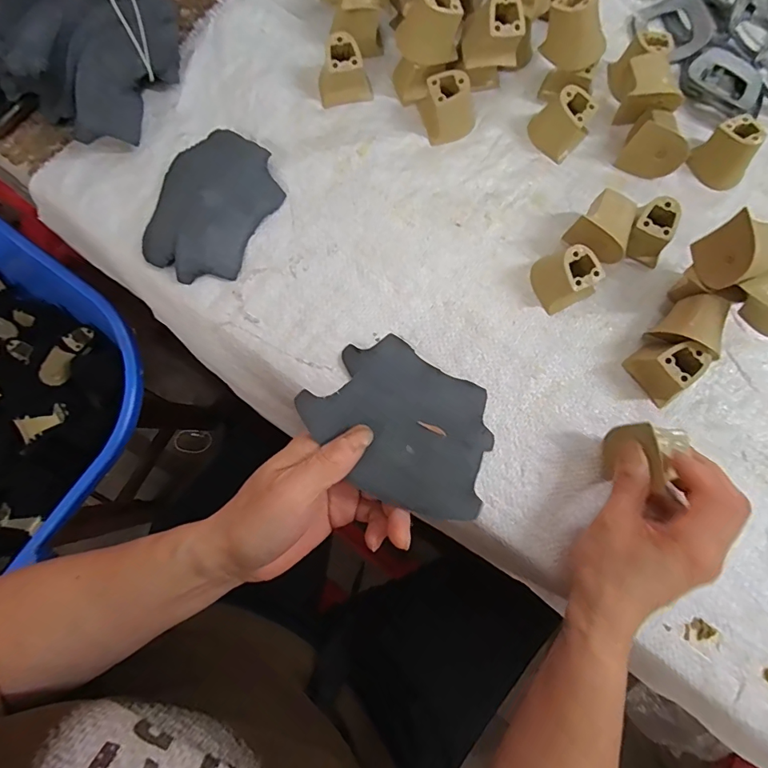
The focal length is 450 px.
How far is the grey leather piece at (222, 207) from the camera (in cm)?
35.7
